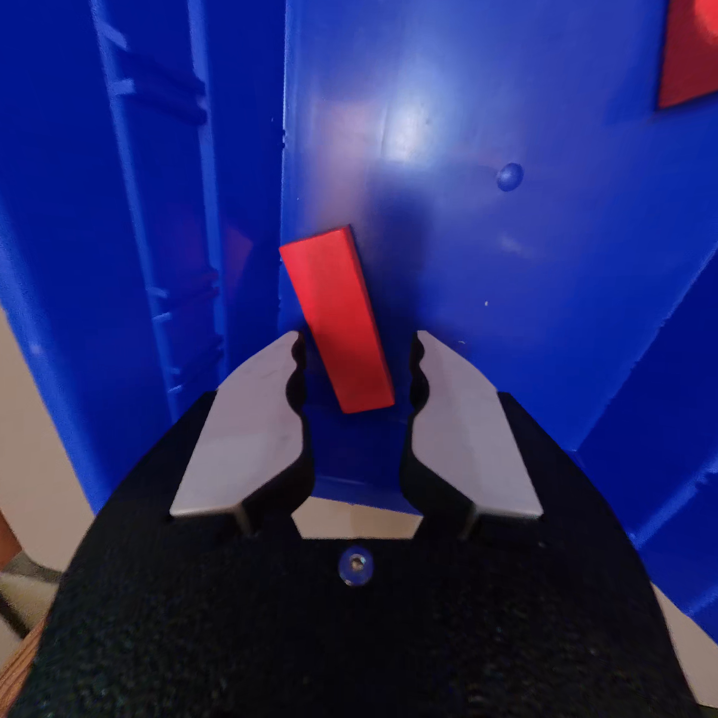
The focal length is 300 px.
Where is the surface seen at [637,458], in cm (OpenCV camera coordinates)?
(13.5, 4.8, 14.6)

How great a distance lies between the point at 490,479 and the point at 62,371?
0.090m

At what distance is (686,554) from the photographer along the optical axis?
12.3cm

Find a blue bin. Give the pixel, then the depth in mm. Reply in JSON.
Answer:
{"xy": [505, 233], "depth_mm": 130}

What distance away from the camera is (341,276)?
12.9cm

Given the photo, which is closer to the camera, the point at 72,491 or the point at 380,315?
the point at 380,315

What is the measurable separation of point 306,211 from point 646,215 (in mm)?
141

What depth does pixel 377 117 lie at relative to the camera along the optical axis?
11.5cm

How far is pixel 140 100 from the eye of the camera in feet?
0.200

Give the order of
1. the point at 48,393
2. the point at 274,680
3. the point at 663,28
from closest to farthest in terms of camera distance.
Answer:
the point at 274,680, the point at 48,393, the point at 663,28

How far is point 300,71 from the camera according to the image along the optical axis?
0.110 meters

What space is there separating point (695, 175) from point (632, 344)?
71 mm

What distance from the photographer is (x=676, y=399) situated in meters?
0.133

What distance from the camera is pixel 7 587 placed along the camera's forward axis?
201.9cm

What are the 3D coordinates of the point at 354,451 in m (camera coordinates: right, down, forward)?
(-0.002, 0.048, 0.157)

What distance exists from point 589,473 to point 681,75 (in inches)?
6.83

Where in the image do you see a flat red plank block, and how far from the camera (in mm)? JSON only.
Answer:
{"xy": [334, 318], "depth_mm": 139}

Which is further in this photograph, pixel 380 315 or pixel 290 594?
pixel 380 315

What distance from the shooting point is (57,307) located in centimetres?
5.6
